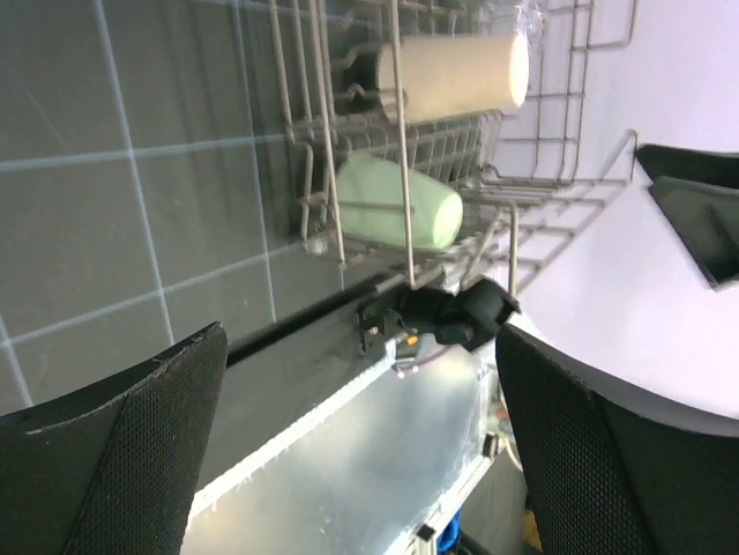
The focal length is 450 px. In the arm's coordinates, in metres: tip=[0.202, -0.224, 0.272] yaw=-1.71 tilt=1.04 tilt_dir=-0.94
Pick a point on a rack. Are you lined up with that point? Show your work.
Rack: pixel (321, 35)
Spot straight below the gripper: (67, 251)
Offset right in the image ≈ 0.231 m
Offset up in the image ≈ 0.180 m
Image right, in the arm's axes = (cos(yaw), sin(yaw)) = (cos(-1.71), sin(-1.71)) = (-0.139, -0.990)
Image up, in the arm's axes = (-sin(yaw), cos(yaw)) = (0.990, -0.139)
Move = offset right · image right + offset up · image up = 0.231 · (-0.139, -0.990) + 0.180 · (0.990, -0.139) = (0.146, -0.254) m
Goal = tip + move = (0.202, -0.224) + (0.146, -0.254) = (0.348, -0.478) m
Distance to move = √(0.146² + (-0.254)²) = 0.293 m
Lined up (within 0.02 m)? 0.293 ≥ 0.02, so no
